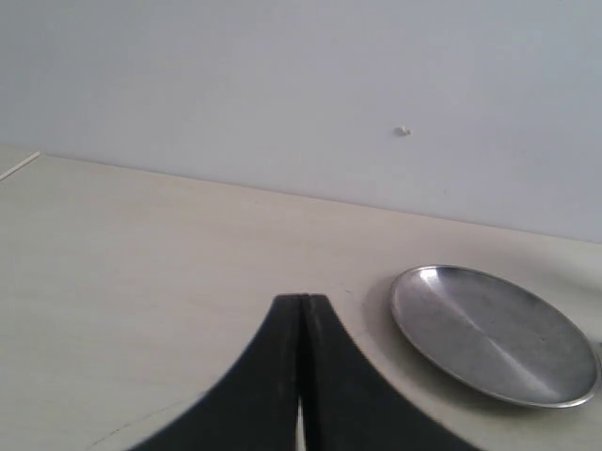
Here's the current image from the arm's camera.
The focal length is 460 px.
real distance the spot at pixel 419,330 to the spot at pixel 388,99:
13 inches
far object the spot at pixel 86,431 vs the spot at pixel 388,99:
the spot at pixel 388,99
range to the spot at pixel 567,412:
16 inches
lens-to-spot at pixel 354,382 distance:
3 inches
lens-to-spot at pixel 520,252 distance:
26 inches
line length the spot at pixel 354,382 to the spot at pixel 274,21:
23 inches
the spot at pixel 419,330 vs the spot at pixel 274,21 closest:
the spot at pixel 419,330
